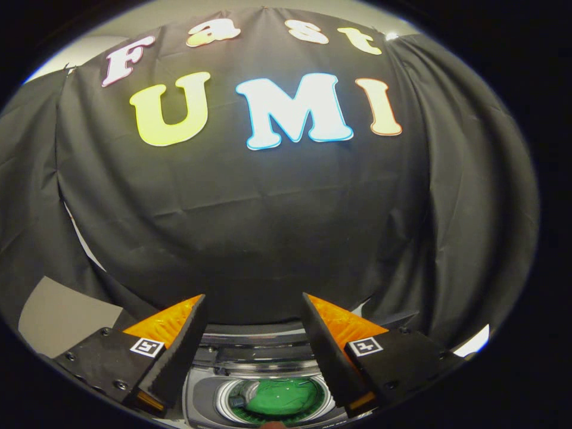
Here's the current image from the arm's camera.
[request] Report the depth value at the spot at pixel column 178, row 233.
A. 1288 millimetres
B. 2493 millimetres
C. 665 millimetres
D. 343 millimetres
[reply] C
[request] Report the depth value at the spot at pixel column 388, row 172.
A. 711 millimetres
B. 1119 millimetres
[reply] A
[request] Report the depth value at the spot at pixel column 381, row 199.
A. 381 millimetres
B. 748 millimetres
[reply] B
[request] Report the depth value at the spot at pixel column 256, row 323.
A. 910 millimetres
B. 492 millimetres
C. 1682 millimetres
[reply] A
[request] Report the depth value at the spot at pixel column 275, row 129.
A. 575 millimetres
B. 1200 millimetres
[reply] A
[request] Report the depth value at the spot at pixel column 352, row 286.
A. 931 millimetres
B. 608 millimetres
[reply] A
